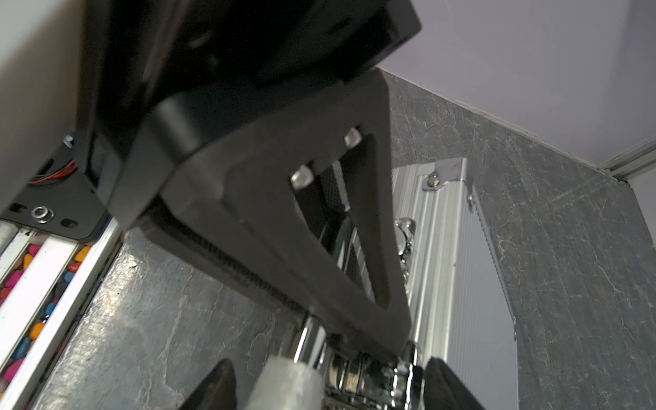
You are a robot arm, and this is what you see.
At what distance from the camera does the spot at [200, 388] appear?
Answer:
8.1 centimetres.
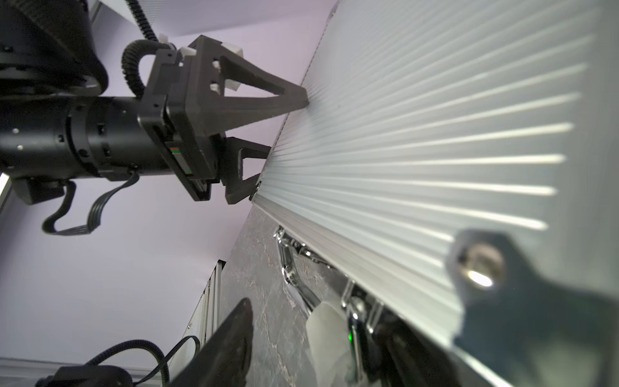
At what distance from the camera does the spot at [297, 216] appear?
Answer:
10.8 centimetres.
